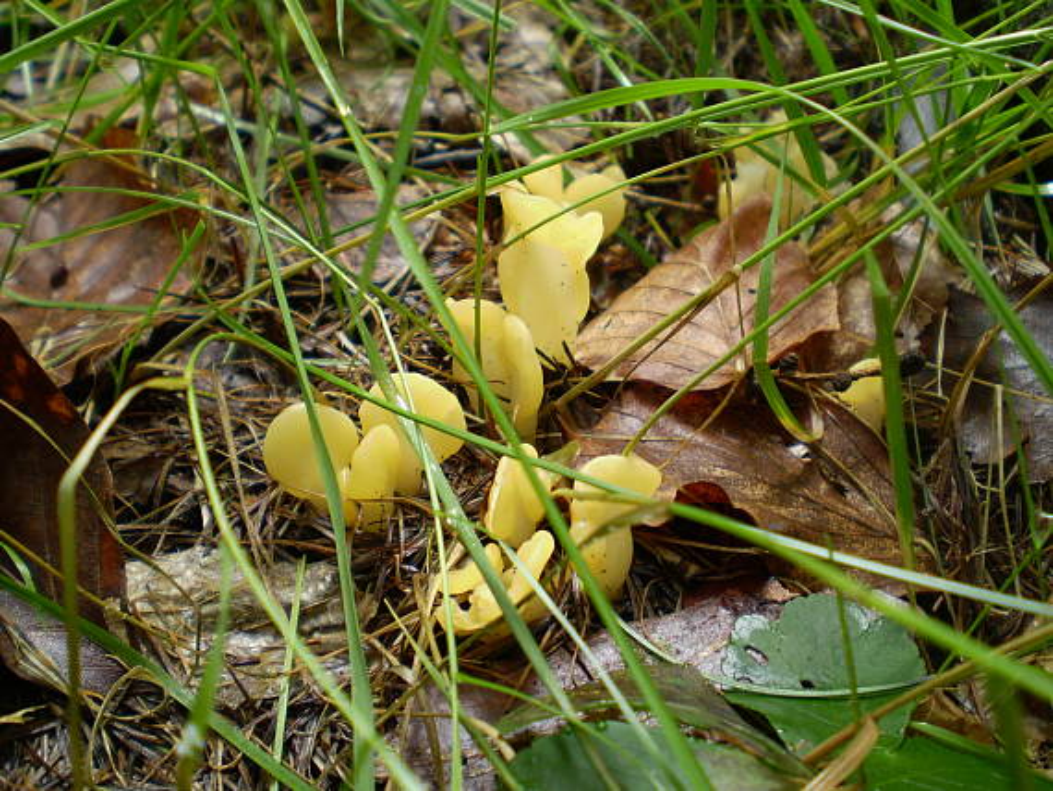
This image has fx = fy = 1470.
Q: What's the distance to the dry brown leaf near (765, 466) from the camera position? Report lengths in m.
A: It's roughly 0.317 meters from the lens.
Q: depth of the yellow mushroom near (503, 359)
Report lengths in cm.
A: Depth: 32.5 centimeters.
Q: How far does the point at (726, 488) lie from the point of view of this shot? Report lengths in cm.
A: About 31.2 centimeters from the camera.
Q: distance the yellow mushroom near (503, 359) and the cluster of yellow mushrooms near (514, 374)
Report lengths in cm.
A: They're about 0.7 centimeters apart.
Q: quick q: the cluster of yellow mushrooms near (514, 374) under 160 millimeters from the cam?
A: No.
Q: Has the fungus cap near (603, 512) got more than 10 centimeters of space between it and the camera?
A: Yes.
